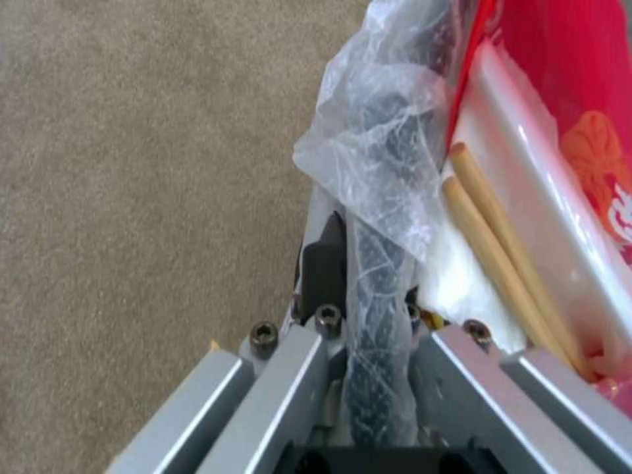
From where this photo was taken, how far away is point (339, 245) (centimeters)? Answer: Roughly 12.5 cm.
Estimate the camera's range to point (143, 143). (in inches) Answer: It's roughly 16.2 in from the lens.
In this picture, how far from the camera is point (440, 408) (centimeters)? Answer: Approximately 8.7 cm.
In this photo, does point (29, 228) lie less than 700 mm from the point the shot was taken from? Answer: yep
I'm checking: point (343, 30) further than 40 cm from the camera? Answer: yep
